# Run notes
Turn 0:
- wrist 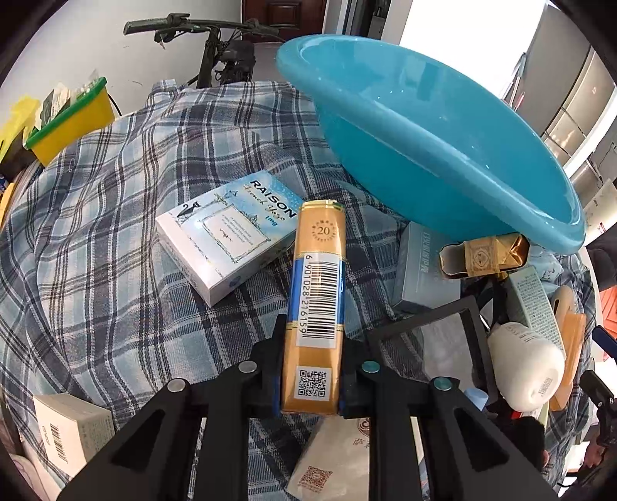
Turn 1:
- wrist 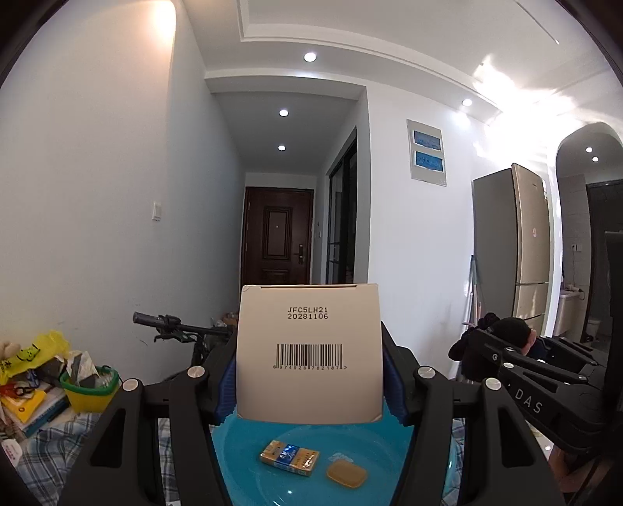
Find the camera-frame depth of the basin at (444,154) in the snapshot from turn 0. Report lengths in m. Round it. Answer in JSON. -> {"result_m": 0.08}
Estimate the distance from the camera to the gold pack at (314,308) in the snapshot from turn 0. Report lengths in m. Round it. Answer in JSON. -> {"result_m": 0.08}
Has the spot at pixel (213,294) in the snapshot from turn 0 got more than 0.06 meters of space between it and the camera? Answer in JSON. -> {"result": true}
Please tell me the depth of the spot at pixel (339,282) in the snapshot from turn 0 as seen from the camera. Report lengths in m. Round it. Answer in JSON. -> {"result_m": 0.09}
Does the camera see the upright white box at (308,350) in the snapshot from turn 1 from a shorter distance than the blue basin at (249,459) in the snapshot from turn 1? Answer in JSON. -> {"result": true}
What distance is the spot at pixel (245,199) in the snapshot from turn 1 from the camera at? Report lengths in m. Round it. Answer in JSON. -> {"result_m": 4.01}
